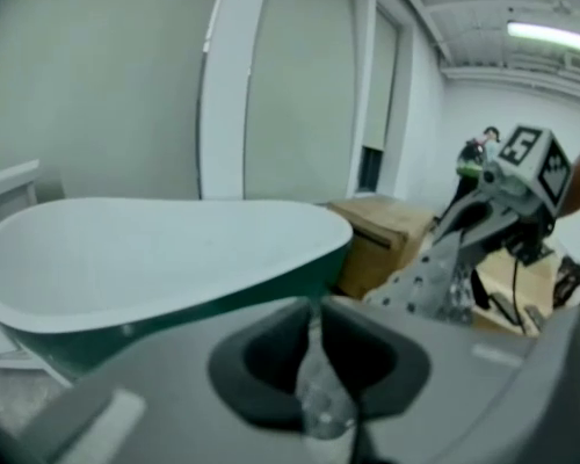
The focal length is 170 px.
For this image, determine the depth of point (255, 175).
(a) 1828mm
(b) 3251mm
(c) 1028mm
(c)
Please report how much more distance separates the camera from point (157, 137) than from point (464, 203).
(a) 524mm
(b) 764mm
(a)
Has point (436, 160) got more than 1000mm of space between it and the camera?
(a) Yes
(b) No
(a)
